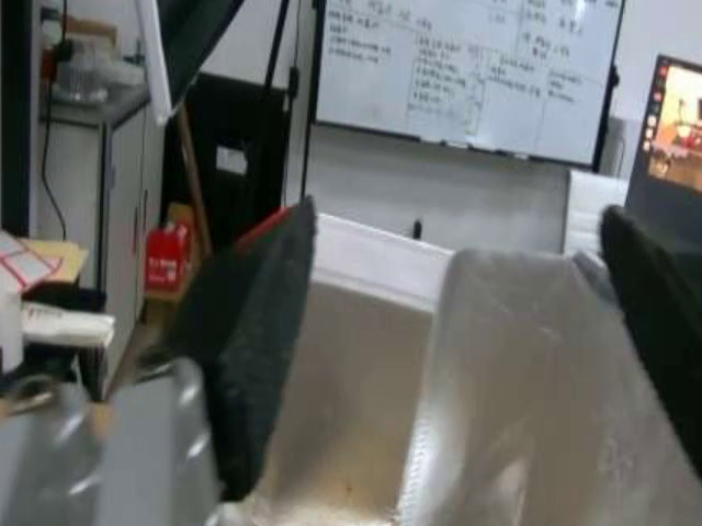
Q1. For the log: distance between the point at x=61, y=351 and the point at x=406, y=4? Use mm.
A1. about 1744 millimeters

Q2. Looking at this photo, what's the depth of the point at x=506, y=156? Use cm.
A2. about 256.6 centimeters

